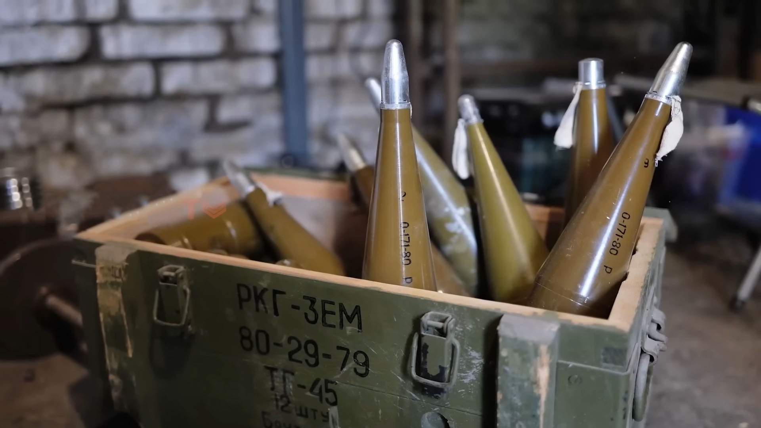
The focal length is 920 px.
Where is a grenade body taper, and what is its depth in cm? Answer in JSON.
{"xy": [611, 209], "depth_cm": 90.3}
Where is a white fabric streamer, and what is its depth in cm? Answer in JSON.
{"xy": [672, 129], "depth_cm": 89.5}
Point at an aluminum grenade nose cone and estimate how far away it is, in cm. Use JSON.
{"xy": [394, 77], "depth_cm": 91.9}
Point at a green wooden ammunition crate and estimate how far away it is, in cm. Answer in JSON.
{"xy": [347, 334], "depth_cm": 92.9}
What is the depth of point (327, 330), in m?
0.94
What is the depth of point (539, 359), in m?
0.82
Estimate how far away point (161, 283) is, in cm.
99.8
